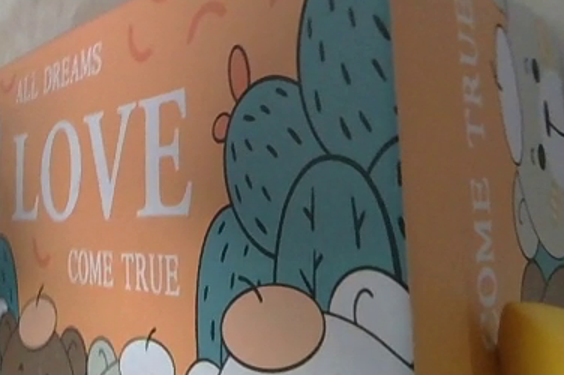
Give the depth of the box @ (266, 197) relative to the camera. Answer: 95 millimeters.
How big is the sideways gap from the hand to the box @ (266, 197), and which way? Answer: 5 millimeters to the right.
